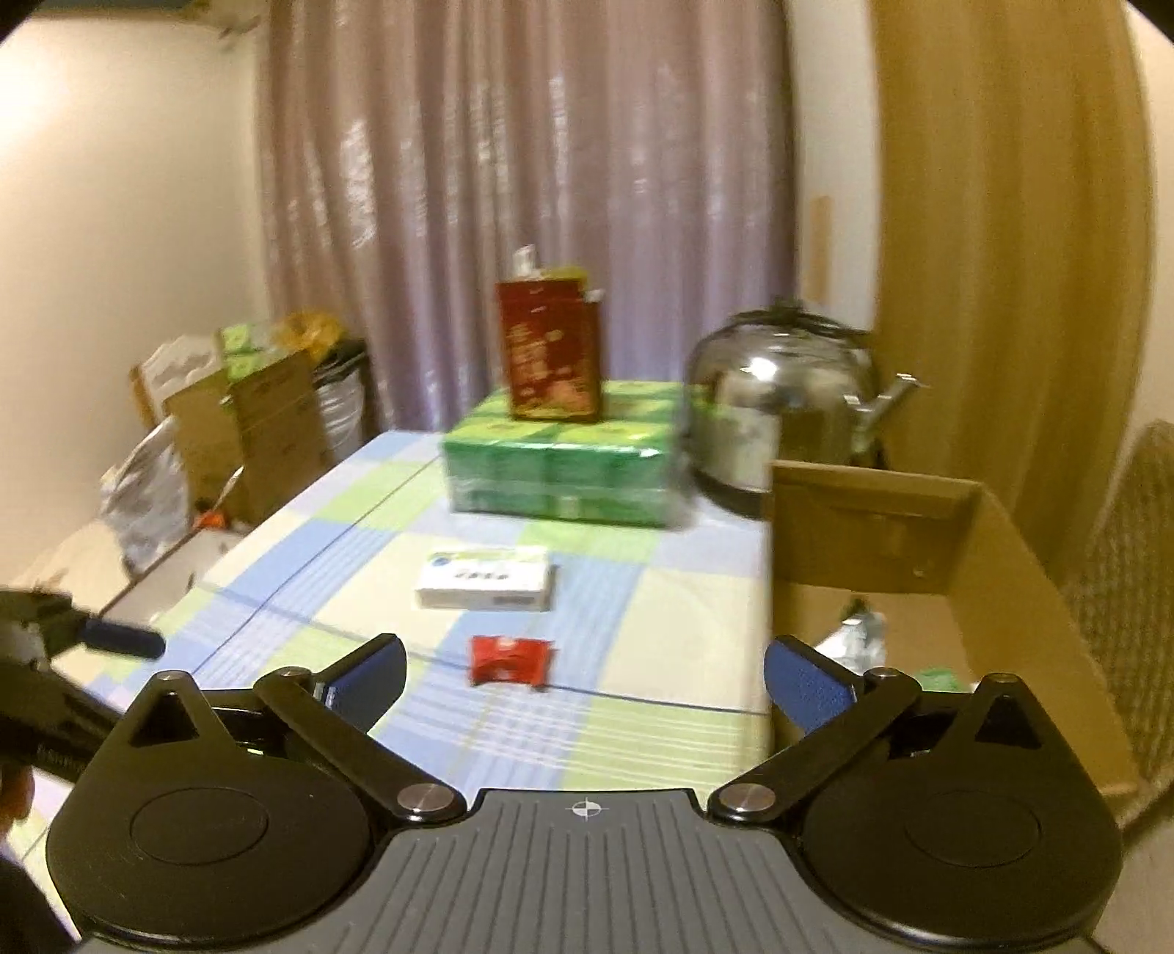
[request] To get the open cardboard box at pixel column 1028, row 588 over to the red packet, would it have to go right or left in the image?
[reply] left
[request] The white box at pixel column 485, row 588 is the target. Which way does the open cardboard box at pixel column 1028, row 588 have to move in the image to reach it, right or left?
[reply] left
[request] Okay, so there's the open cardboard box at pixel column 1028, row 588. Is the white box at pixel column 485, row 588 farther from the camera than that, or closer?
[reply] farther
